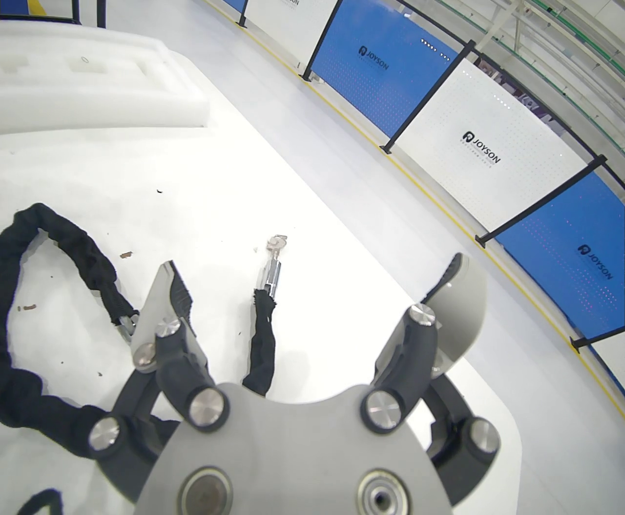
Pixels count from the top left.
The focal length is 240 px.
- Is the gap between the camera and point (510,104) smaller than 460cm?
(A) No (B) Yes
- B
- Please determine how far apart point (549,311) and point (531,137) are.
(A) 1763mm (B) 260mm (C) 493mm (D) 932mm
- A
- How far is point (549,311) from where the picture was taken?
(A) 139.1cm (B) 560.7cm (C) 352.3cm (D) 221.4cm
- D
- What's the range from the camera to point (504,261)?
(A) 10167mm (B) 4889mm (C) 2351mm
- C
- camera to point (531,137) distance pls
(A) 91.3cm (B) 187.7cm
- B
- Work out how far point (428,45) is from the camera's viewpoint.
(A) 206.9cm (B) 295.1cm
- A
